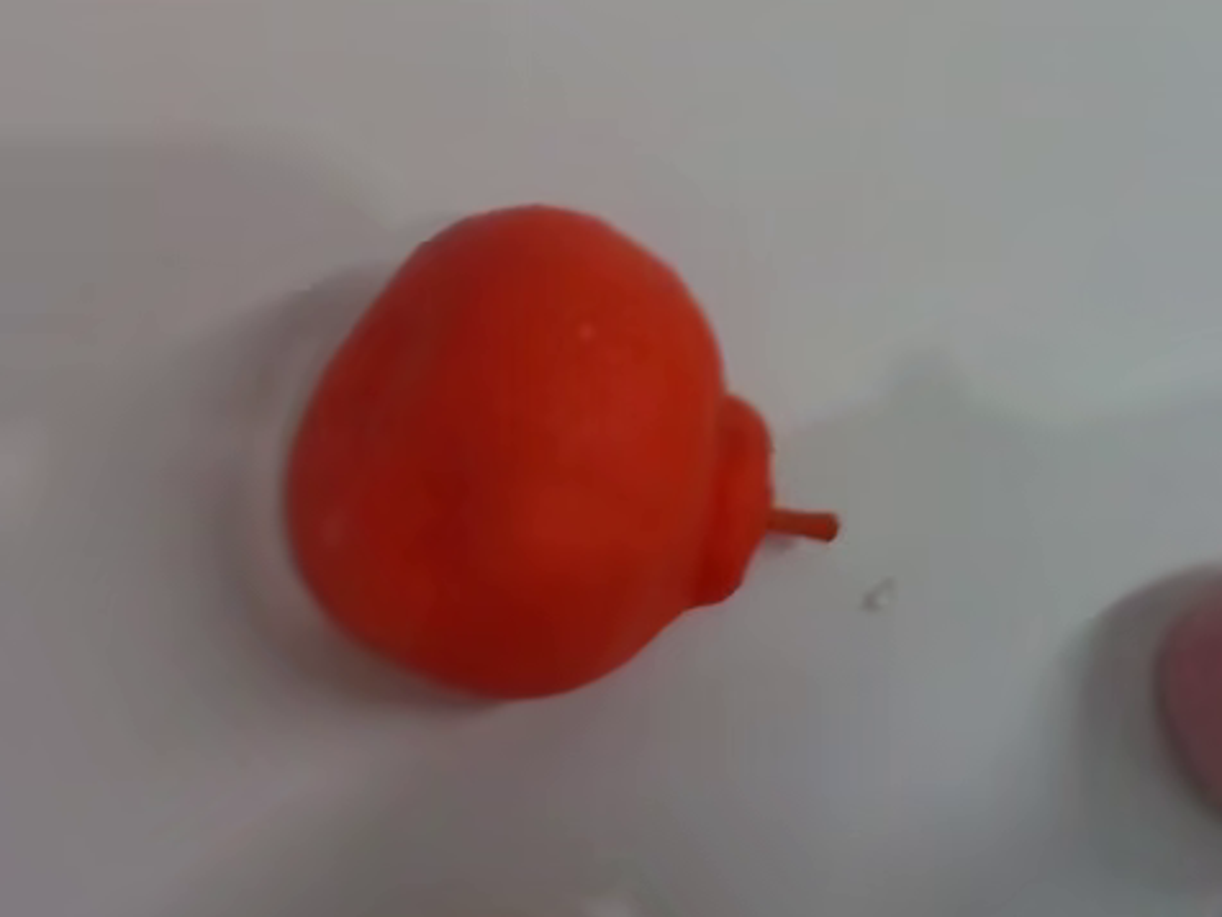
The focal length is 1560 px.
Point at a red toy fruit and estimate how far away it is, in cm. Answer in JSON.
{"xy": [527, 471], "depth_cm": 24.1}
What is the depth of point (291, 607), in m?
0.28
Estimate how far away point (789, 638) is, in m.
0.31
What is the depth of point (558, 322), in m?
0.25
